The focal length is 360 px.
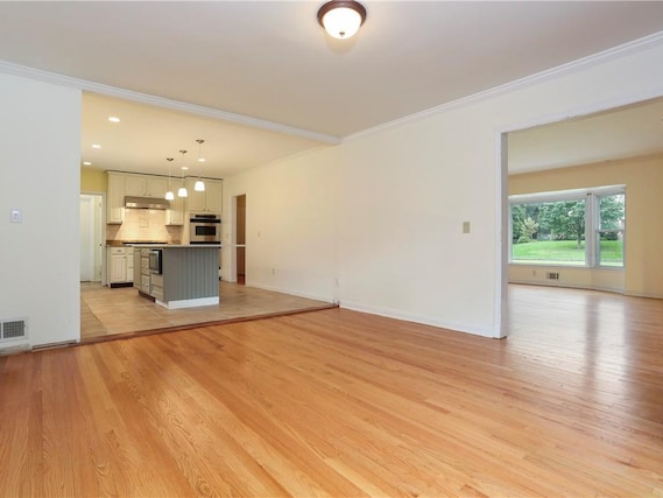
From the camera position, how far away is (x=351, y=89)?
11.9 ft

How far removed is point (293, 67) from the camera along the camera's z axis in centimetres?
316

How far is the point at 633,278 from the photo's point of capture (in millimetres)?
6903

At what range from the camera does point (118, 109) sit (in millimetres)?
4139

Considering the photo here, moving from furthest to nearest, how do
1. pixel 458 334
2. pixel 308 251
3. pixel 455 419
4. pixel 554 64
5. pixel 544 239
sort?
1. pixel 544 239
2. pixel 308 251
3. pixel 458 334
4. pixel 554 64
5. pixel 455 419

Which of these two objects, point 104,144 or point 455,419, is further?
point 104,144

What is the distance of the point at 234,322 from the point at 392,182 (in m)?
2.66

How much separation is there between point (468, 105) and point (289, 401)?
3.47 metres

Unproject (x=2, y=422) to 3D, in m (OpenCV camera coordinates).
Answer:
(-1.75, 0.92, 1.89)

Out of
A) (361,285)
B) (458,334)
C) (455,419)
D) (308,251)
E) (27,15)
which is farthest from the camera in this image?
(308,251)

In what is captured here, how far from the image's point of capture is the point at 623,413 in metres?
2.10

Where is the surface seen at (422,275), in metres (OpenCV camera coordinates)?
(1.09, 0.32, 4.38)

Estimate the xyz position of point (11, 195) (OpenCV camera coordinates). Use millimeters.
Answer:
(-2755, -461, 3053)

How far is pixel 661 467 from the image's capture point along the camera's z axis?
1.60 metres

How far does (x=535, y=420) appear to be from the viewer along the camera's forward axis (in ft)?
6.60

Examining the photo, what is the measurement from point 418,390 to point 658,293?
6.73 m

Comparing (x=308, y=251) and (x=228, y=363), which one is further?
(x=308, y=251)

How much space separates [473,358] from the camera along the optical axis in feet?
10.1

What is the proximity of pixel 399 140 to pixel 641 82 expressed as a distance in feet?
7.76

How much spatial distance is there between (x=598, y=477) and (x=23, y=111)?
4.64 metres

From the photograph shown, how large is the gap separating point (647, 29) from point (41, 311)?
17.5 ft

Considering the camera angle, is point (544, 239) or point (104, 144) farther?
point (544, 239)

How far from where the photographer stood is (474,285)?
12.7 ft
